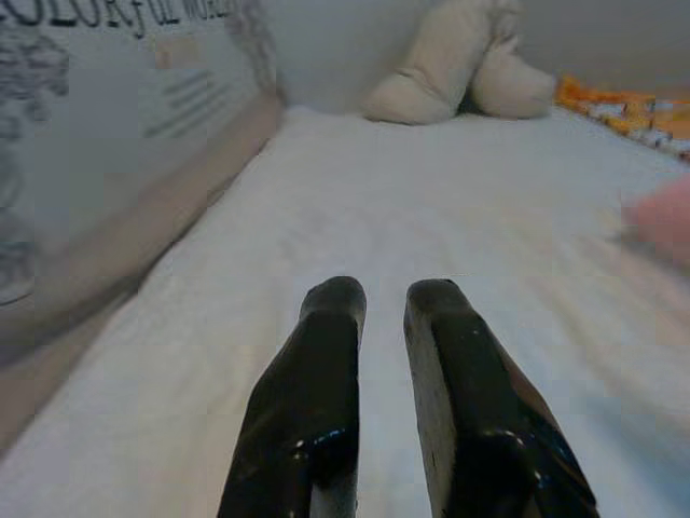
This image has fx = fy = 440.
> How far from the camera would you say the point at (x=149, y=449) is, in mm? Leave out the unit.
295
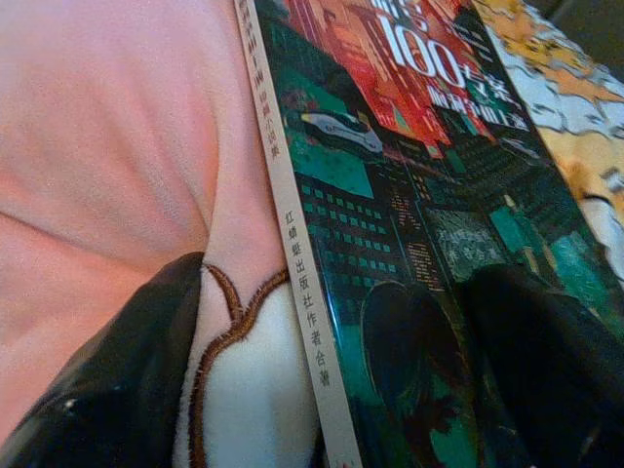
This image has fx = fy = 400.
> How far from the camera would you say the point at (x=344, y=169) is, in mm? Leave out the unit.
102
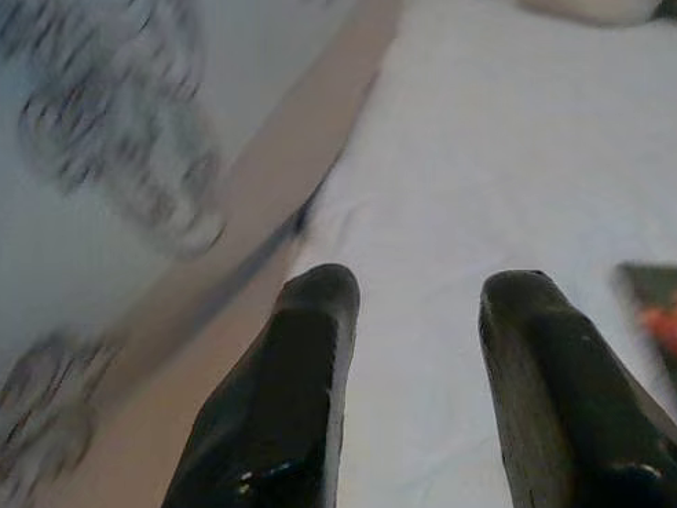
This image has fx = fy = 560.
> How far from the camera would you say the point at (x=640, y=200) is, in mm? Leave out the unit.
471
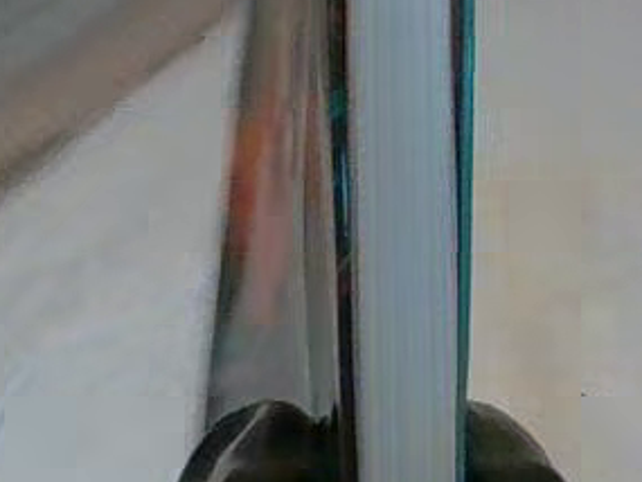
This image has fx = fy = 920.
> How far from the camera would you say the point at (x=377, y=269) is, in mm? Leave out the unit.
66
